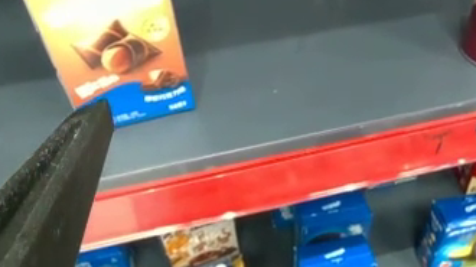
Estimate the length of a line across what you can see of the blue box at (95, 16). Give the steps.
True size ≈ 8.4 cm
Edge pixels: (36, 30), (170, 0)
Size in pixels = √((170 − 36)² + (30 − 0)²) = 137 px
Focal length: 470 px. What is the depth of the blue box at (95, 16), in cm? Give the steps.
Distance from the camera = focal length × true size / size in pixels = 470 × 8.4 / 137 = 28.8 cm
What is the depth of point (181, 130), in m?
0.358
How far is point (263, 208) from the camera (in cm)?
35.2
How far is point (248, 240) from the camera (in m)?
0.765
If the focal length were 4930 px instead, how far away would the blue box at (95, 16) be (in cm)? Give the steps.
Distance from the camera = focal length × true size / size in pixels = 4930 × 8.4 / 137 = 302.3 cm
